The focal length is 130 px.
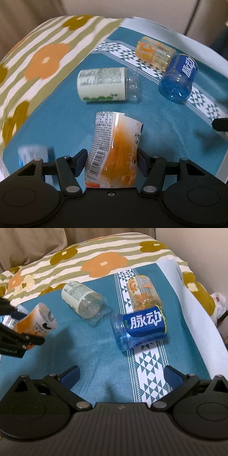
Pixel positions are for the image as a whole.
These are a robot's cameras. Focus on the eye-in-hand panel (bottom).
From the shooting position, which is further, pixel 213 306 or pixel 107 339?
pixel 213 306

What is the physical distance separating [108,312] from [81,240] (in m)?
1.227

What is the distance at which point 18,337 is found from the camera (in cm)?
15.3

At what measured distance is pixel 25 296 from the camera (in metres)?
0.741

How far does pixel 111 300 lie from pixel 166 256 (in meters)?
0.552

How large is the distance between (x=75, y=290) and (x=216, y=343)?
0.939 feet

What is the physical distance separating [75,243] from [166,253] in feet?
3.102

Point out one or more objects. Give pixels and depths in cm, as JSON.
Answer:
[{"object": "cup", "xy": [36, 322], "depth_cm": 18.5}, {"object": "wall", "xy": [215, 254], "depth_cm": 38.9}]

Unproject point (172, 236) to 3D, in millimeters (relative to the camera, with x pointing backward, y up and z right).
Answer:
(-648, 771, 420)

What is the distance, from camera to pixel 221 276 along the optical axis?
17.11 inches

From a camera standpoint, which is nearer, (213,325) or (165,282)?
(213,325)

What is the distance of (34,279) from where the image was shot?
0.816 metres

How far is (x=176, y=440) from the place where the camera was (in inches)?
1.31

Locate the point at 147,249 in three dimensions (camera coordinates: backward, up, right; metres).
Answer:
(-0.673, 0.593, 0.205)

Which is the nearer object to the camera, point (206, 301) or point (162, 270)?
point (162, 270)

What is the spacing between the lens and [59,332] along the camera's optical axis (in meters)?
0.292

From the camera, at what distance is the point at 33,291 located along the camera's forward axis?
742 millimetres

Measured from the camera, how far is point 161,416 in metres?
0.049
